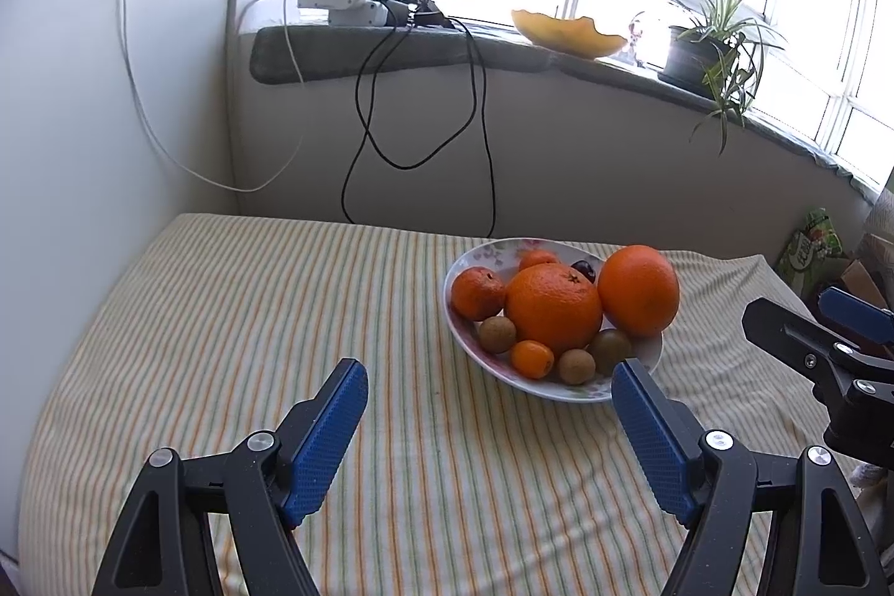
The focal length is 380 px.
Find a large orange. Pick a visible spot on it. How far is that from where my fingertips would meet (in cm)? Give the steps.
Where the fingertips would meet: pixel (489, 360), depth ≈ 13.1 cm
Large orange: pixel (554, 307), depth ≈ 24.4 cm
Forward = object depth − fingertip depth = 24.4 − 13.1 = 11.3 cm
Right of the fingertips ≈ 4.2 cm
Down from the fingertips ≈ -0.5 cm
Distance = √(forward² + right² + down²) = √(11.3² + 4.2² + (-0.5)²) = 12.1 cm
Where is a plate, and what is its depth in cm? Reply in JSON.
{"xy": [498, 256], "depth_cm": 33.3}
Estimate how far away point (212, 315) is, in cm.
24.3
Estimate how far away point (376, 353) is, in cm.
25.6
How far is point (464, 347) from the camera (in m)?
0.234
